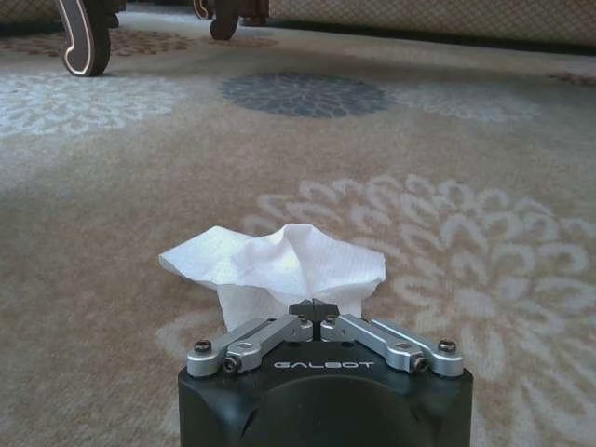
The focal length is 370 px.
> Tell me: the curved table leg located at 84,42 or the paper located at 275,265, which is nearer the camera?
The paper
> Which is further off, the surface at 261,85 or the surface at 255,228?
The surface at 261,85
> Does the surface at 29,52 or the surface at 87,137 sit farther from the camera?
The surface at 29,52
> Who is nearer to the camera, the surface at 78,79 or the surface at 536,404?
The surface at 536,404
